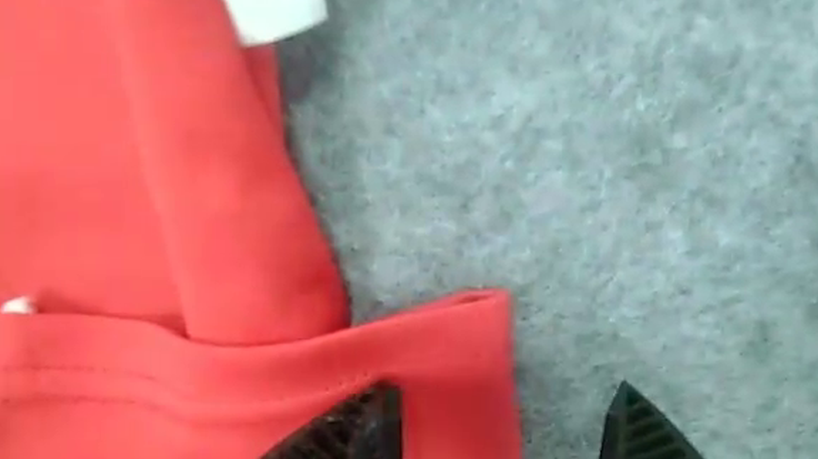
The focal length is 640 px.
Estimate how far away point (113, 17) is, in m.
0.101
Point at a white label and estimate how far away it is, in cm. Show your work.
Position in the image: (273, 6)
Endpoints: (229, 14), (327, 14)
Apparent size = 327 - 229 = 98 px
Actual size ≈ 1.5 cm
Depth = focal length × actual size / apparent size = 640 × 1.5 / 98 = 9.8 cm
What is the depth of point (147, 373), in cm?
12.7
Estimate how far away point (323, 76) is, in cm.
11.1
